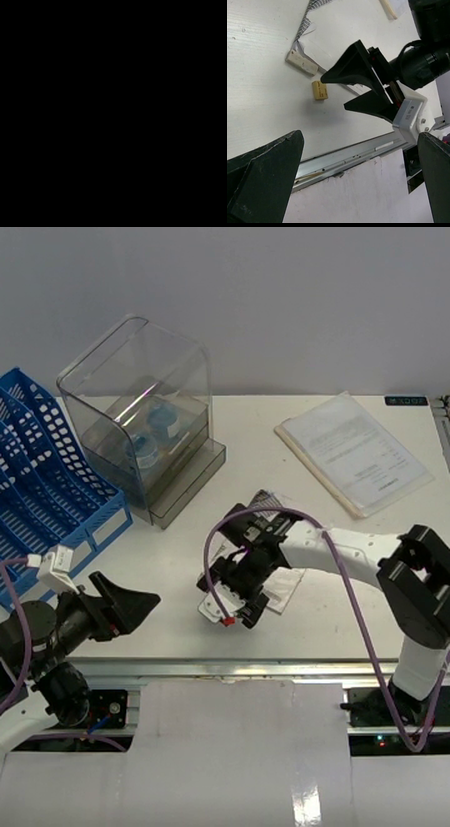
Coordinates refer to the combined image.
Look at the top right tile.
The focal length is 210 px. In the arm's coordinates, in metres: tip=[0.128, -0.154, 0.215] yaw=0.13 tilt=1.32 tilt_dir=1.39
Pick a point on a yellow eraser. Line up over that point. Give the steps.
Yellow eraser: at (320, 90)
Going straight down, the gripper lands at: (246, 153)
Offset right in the image ≈ 0.097 m
Offset up in the image ≈ 0.113 m
Image right, in the arm's axes = (cos(yaw), sin(yaw)) = (cos(0.13), sin(0.13)) = (0.992, 0.130)
Image up, in the arm's axes = (-sin(yaw), cos(yaw)) = (-0.130, 0.992)
Move = offset right · image right + offset up · image up = 0.097 · (0.992, 0.130) + 0.113 · (-0.130, 0.992) = (0.082, 0.125) m
Target = tip + move = (0.128, -0.154) + (0.082, 0.125) = (0.210, -0.029) m
Distance to move = √(0.082² + 0.125²) = 0.149 m
Lined up before moving (within 0.02 m)? 0.149 ≥ 0.02, so no
